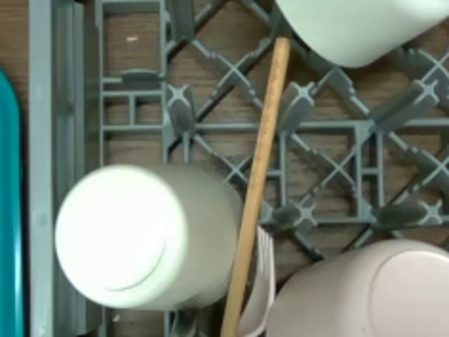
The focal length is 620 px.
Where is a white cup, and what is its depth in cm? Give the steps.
Position in the image: (147, 238)
Opposite edges: (148, 166), (148, 309)
Apparent size = 309 − 166 = 143 px
Physical size ≈ 5.6 cm
Depth = focal length × physical size / apparent size = 620 × 5.6 / 143 = 24.3 cm
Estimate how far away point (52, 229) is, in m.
0.249
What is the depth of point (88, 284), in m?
0.244
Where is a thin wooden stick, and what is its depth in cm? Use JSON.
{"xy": [240, 269], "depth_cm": 28.8}
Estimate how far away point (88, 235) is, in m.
0.242
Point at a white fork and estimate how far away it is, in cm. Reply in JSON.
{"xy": [250, 317], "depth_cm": 29.2}
